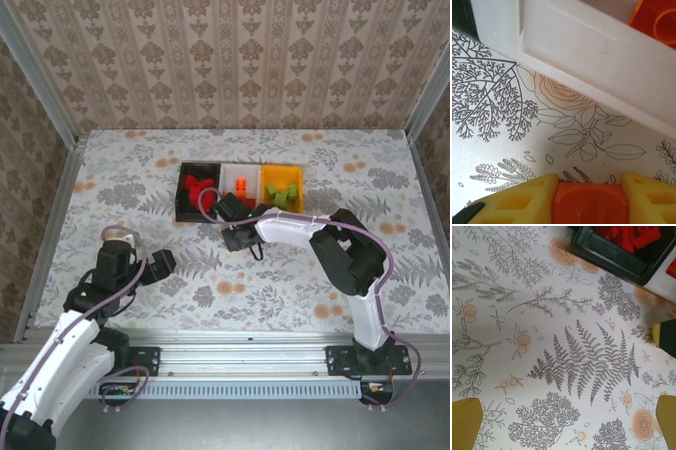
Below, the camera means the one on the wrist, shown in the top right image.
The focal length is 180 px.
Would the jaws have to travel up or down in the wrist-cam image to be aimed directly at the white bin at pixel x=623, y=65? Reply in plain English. Move the hand up.
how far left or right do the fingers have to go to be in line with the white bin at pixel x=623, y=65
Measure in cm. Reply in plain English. From here, 0.9 cm to the right.
